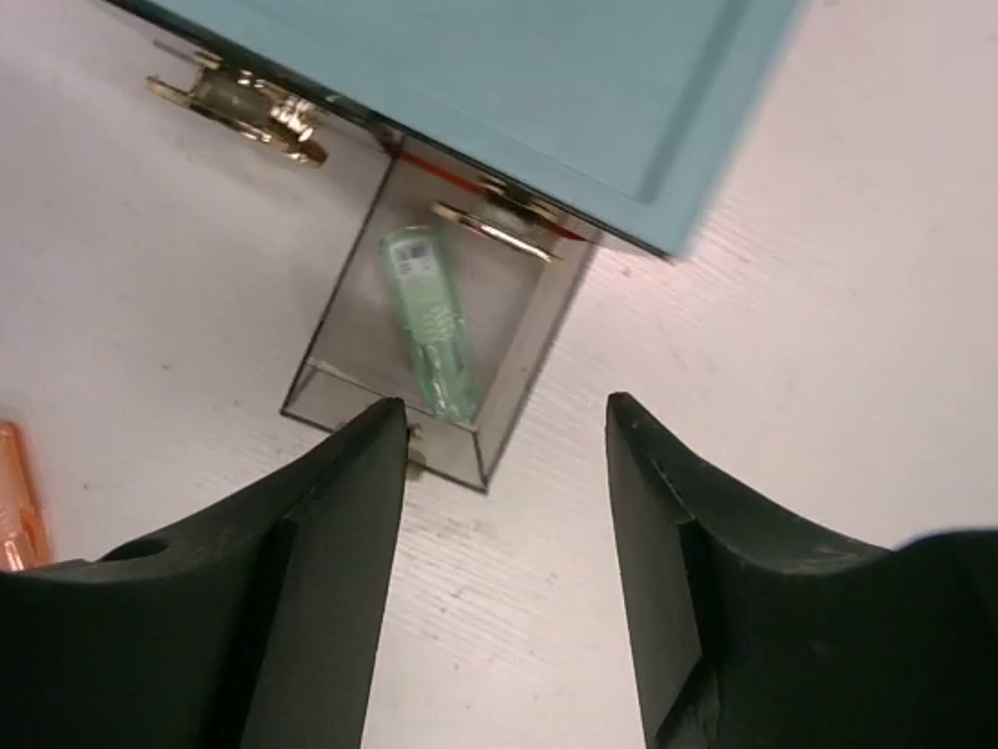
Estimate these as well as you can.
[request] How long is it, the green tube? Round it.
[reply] Approx. 9 cm.
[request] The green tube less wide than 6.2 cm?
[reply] Yes.
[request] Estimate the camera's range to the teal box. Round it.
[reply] Approx. 16 cm.
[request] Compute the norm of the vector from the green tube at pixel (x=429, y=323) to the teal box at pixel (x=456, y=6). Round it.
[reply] Approx. 17 cm.
